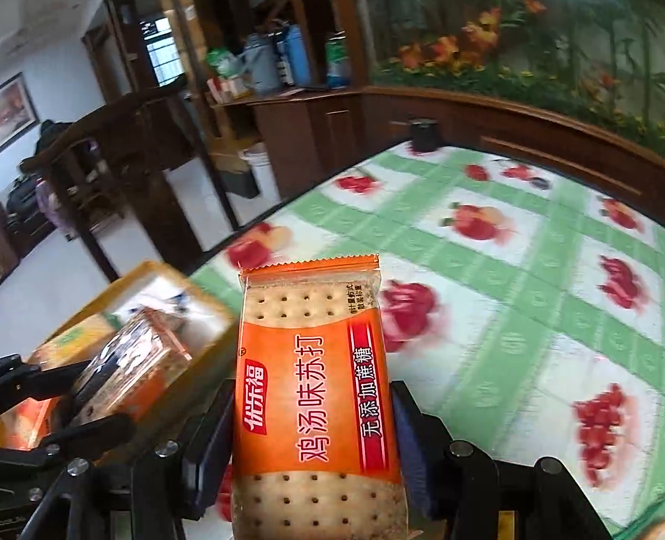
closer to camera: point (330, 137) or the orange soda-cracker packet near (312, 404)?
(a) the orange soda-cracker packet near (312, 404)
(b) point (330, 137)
a
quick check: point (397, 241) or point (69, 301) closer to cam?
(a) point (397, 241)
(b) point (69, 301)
a
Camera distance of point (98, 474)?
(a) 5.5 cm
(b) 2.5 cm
a
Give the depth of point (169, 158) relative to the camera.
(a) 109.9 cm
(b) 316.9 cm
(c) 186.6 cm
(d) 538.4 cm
b
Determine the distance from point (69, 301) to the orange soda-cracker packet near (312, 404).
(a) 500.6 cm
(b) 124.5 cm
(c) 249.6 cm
c
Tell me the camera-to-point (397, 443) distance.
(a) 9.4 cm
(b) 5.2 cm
a
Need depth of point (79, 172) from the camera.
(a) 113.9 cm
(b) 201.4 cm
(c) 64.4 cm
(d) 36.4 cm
b
